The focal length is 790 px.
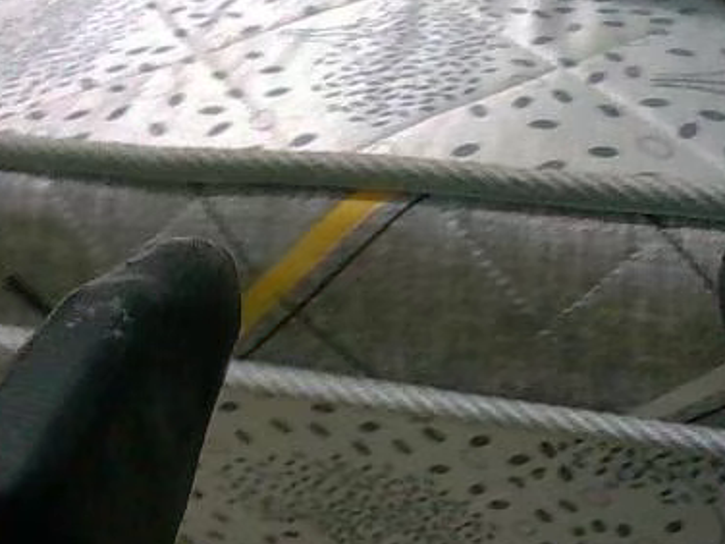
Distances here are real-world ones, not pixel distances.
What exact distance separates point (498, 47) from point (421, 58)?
0.096 feet

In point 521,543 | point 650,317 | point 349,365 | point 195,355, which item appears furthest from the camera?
point 521,543

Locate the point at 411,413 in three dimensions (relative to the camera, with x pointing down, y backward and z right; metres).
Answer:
(0.045, -0.250, 0.016)

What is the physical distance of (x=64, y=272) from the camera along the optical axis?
0.886 ft

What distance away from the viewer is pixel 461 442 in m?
0.258

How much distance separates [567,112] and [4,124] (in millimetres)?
197

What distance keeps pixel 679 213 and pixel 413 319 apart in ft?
0.273

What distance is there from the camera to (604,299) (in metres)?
0.217

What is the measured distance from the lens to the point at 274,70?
0.951ft

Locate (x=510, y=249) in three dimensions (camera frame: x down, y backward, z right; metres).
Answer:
(-0.006, -0.222, 0.042)

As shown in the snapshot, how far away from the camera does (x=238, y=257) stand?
247 millimetres

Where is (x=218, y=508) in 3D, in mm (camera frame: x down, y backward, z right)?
(95, -330, -57)

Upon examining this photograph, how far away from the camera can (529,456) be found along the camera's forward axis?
0.253 metres

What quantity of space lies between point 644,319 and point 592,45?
0.374ft

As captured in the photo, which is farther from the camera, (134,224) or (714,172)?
(134,224)

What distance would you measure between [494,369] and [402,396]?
0.032 metres

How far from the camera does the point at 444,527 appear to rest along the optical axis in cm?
29.7

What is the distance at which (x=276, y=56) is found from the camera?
298 millimetres

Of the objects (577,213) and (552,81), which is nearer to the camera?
(577,213)

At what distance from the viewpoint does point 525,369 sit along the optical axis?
9.19 inches

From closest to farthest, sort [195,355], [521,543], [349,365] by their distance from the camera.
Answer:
[195,355] < [349,365] < [521,543]

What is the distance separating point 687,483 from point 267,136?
173 mm
